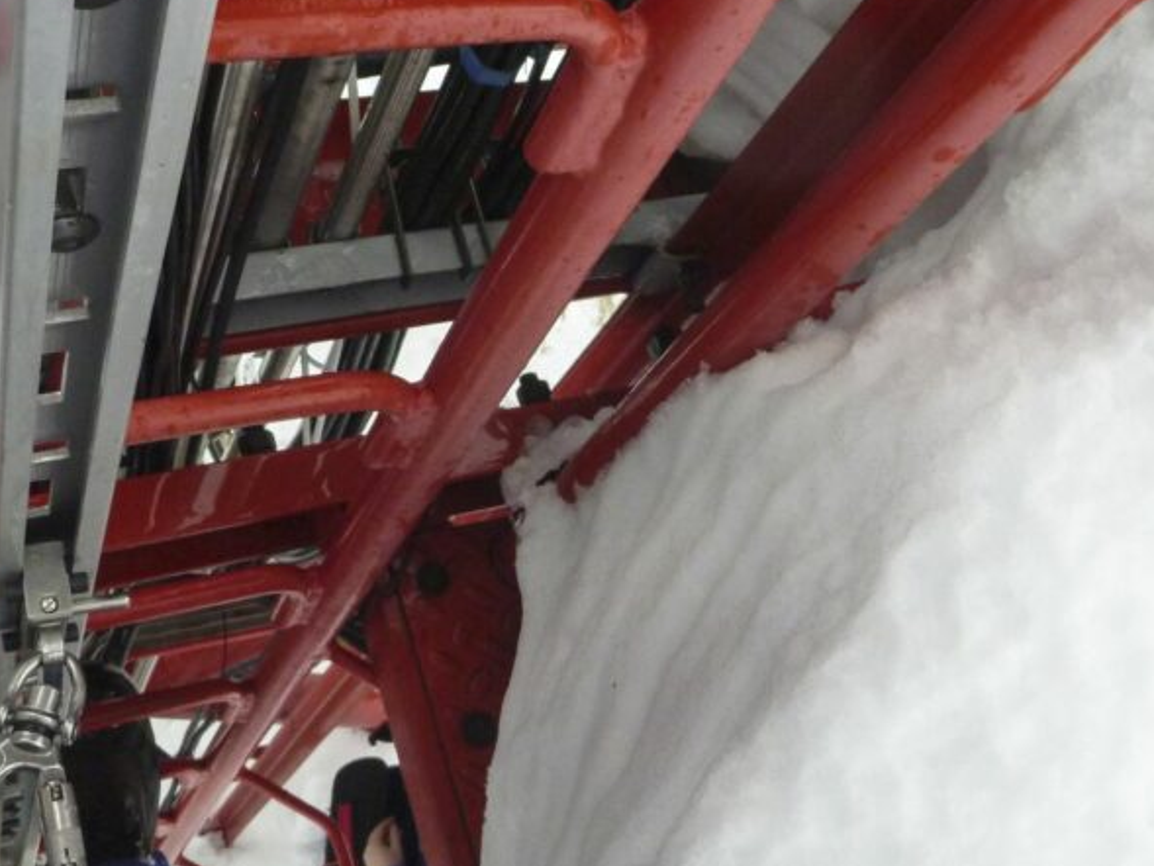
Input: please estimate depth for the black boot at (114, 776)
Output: About 80.9 in.
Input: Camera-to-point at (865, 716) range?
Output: Roughly 42.8 in.
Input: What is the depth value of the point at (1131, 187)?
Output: Around 47.2 in.
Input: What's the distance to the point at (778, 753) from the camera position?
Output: Close to 43.4 in.
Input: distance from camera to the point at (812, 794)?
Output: It's 42.8 in away.
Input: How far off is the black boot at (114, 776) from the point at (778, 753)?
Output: Straight line: 47.4 in.
